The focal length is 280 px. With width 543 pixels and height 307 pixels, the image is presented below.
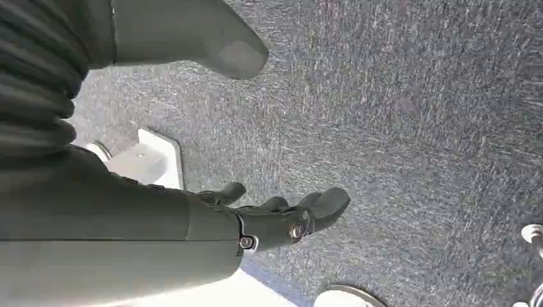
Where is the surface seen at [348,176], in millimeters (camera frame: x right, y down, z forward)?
(210, 58, 756)

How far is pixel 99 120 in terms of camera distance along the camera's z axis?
150.1 cm

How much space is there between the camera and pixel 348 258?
863mm

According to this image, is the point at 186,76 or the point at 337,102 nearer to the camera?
the point at 337,102

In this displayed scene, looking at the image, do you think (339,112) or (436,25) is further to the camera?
(339,112)

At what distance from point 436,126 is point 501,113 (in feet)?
0.355

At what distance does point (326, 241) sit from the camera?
0.891 meters

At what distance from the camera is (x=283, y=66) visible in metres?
0.742

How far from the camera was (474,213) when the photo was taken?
23.81 inches

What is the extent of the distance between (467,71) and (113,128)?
1520mm

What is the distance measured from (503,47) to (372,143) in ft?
0.987

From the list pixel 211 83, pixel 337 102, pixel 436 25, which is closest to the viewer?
pixel 436 25

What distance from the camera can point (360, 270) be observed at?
853mm

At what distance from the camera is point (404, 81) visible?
1.929 feet

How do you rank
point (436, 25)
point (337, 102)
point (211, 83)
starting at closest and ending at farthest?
point (436, 25) → point (337, 102) → point (211, 83)

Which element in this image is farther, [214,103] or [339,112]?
[214,103]

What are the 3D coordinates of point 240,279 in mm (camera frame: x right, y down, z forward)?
(-140, 562, 1248)

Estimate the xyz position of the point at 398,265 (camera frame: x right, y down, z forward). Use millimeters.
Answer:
(355, 308, 769)

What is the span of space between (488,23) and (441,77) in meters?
0.108

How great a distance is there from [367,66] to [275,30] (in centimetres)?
25.8

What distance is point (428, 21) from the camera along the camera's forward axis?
0.526 meters

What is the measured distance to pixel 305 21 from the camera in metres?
0.661

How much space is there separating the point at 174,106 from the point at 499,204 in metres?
1.039
